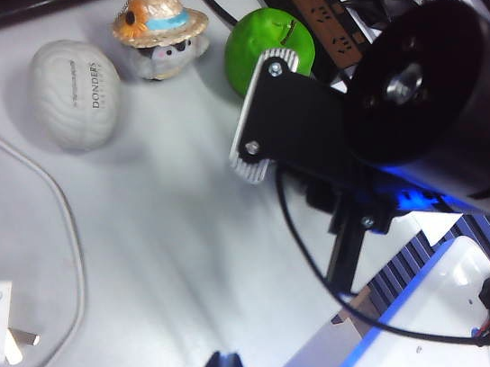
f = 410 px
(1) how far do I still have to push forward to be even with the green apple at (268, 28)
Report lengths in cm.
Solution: 31.2 cm
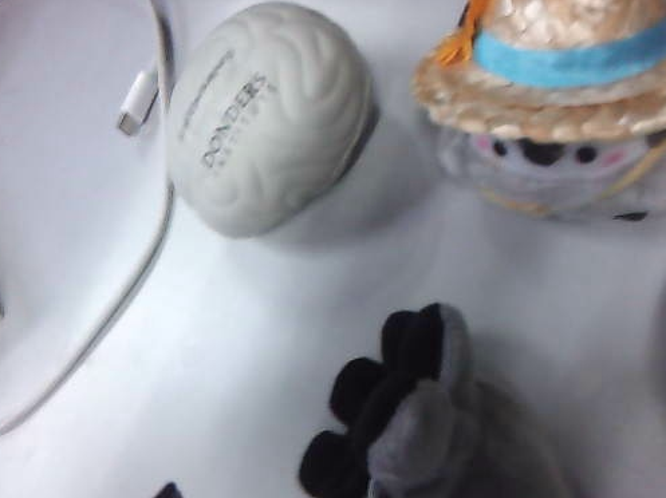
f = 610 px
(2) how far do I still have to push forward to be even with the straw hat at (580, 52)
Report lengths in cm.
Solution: 6.5 cm
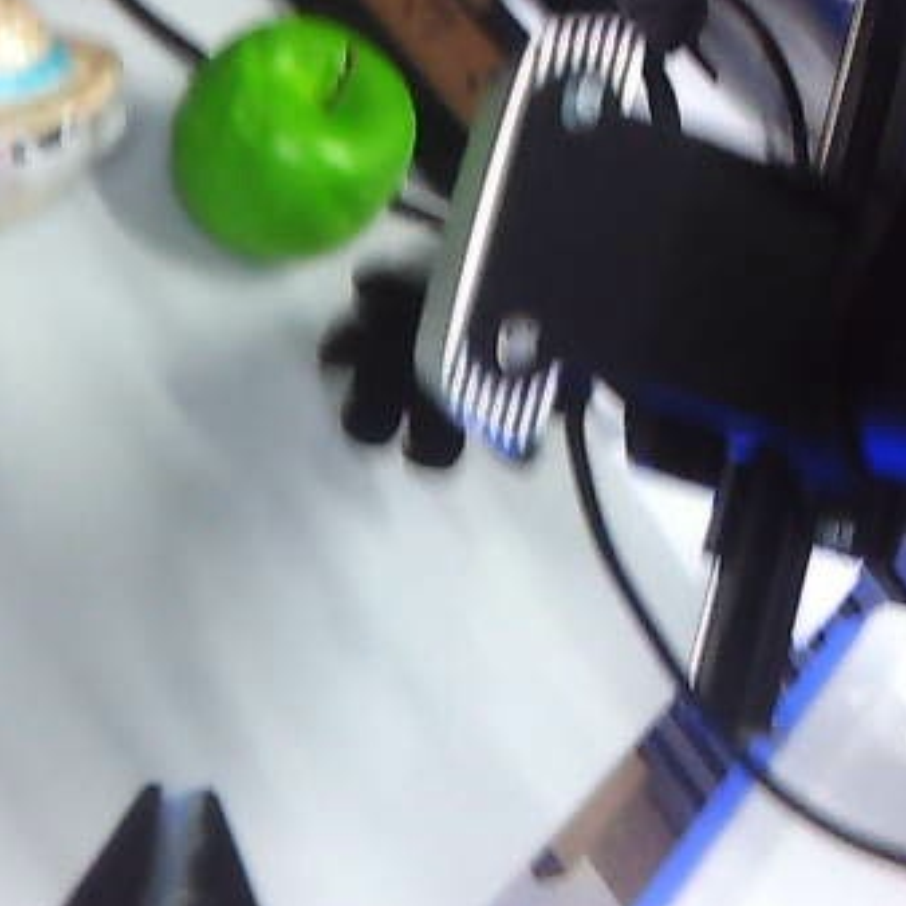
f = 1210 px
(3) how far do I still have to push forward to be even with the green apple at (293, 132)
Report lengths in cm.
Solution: 29.3 cm
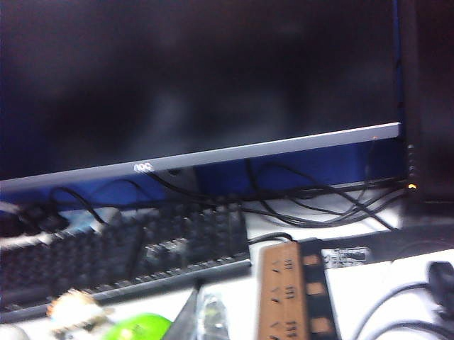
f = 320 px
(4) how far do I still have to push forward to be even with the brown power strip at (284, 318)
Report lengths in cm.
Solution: 10.8 cm
